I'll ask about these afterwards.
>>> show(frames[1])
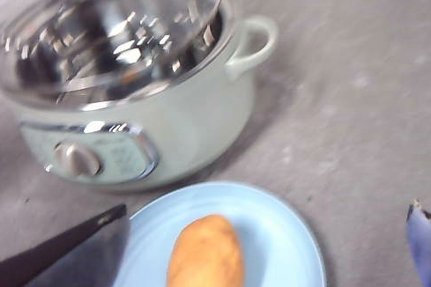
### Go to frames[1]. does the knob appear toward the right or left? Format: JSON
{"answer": "left"}

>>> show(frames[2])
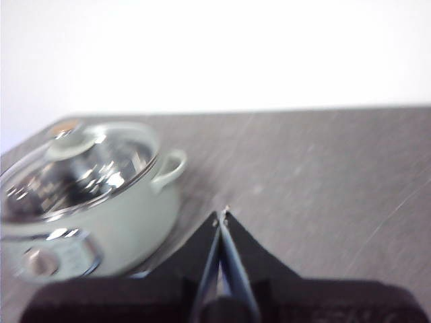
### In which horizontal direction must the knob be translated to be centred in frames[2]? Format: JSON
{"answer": "right"}

